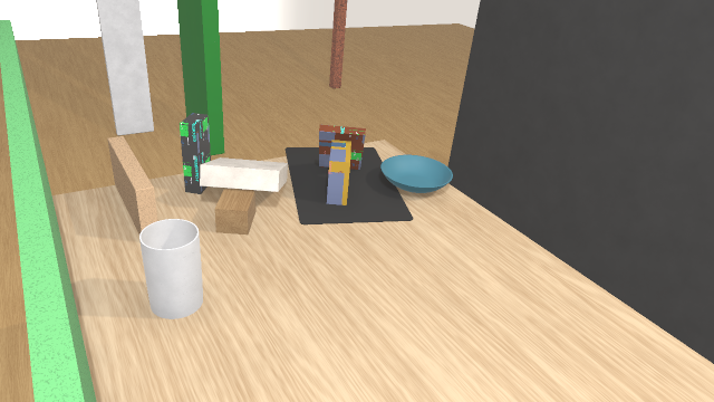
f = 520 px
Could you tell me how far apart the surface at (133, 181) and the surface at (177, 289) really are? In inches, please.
10.0 inches
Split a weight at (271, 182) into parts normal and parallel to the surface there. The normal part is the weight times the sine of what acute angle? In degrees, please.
20 deg
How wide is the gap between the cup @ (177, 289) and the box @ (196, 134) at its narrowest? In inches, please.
11.4 inches
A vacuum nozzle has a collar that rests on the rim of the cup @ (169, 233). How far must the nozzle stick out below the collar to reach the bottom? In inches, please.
4.7 inches
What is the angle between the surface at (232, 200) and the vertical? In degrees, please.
90 deg
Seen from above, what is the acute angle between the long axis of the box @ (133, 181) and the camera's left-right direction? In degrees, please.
57 deg
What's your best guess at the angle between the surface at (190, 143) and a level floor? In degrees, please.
90 deg
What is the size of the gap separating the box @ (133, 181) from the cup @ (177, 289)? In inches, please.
5.4 inches
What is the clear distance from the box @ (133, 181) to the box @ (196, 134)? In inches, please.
3.5 inches
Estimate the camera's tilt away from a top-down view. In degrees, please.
60 deg
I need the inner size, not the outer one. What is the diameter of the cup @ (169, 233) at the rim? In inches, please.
2.9 inches
